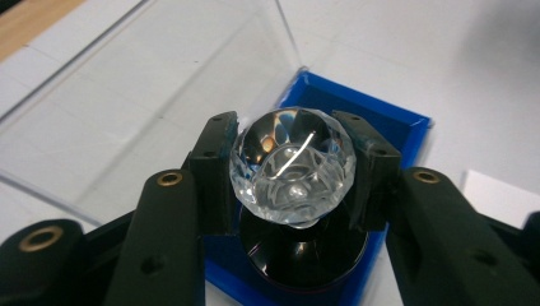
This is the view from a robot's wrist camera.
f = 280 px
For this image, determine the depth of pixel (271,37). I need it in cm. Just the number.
21.8
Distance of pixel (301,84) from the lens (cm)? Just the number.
17.2
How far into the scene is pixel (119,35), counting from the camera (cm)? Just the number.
23.0
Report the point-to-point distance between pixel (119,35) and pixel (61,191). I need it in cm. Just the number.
13.8
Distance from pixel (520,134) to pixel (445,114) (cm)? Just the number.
4.3
